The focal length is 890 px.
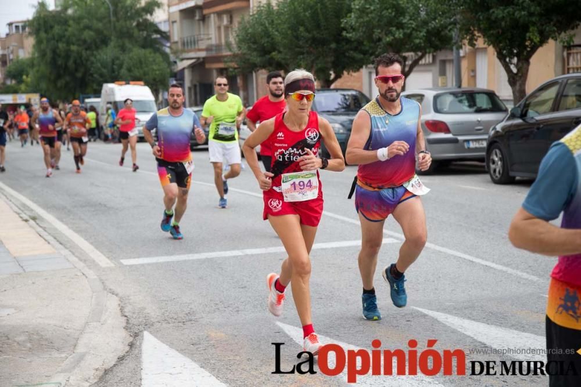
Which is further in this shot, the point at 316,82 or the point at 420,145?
the point at 316,82

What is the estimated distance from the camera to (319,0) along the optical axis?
92.9ft

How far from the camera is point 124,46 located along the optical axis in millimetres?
57562

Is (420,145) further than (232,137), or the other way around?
(232,137)

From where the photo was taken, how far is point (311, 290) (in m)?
7.32

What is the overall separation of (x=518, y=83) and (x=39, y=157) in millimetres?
16446

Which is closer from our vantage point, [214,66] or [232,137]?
[232,137]

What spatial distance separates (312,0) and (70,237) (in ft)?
62.9

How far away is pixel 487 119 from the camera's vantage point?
55.6 ft

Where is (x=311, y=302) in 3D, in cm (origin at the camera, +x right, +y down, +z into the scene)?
(17, 85, 691)

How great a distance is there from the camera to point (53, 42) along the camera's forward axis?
5766cm

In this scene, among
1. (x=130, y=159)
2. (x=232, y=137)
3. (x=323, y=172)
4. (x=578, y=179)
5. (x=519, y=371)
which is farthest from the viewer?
(x=130, y=159)

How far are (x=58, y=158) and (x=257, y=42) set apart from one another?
618 inches

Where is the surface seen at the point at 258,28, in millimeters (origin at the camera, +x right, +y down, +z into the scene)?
(-1286, -6602, 35312)

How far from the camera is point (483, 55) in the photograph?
96.4ft

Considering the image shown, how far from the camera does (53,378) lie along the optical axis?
5.11 m

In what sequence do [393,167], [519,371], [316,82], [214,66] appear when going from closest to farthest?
[519,371], [393,167], [316,82], [214,66]

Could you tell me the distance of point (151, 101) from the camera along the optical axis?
41938 mm

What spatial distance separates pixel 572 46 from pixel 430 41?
3.88 m

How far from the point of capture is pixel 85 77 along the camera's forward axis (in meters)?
59.3

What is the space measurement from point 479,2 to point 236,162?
8.56 m

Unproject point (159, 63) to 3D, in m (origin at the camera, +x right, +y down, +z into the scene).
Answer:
(-8.18, -8.13, 55.31)

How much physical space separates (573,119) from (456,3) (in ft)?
23.9
